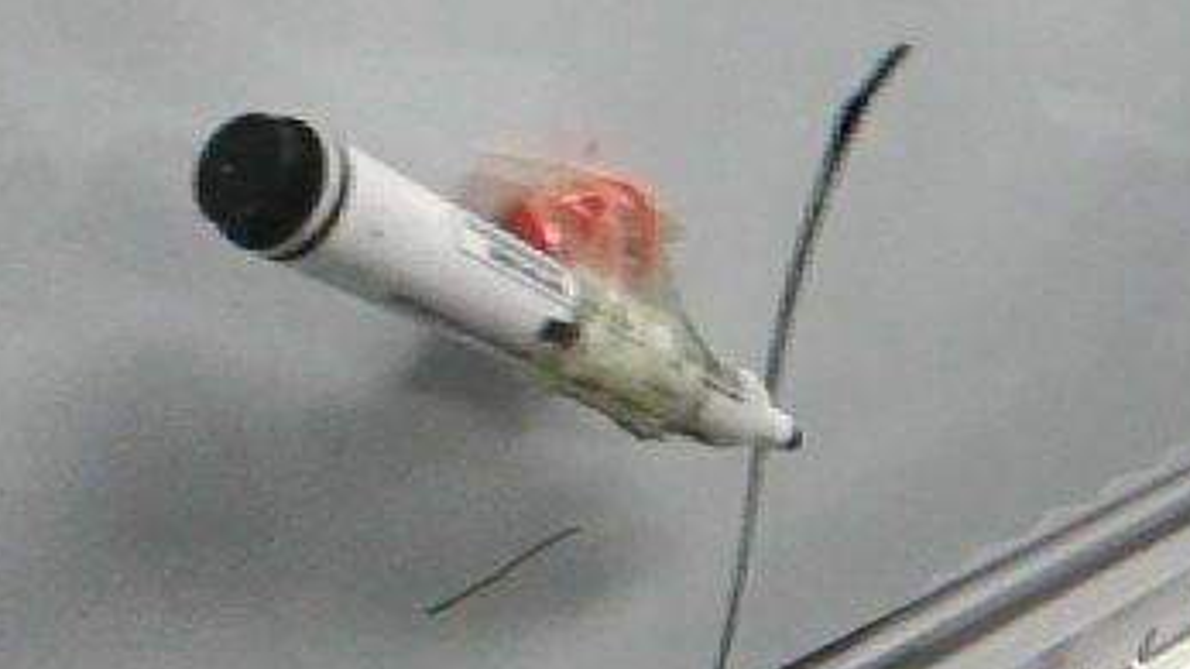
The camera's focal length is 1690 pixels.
**Question:** Which image half, left or right, should the arm drop a lid in so it shares a side with the black cap at [258, 176]?
**Answer:** Left.

**Question:** For a person standing where the camera is and facing the same way, which hand, left or right, is farther from the black cap at [258, 176]?
**Answer:** Right.

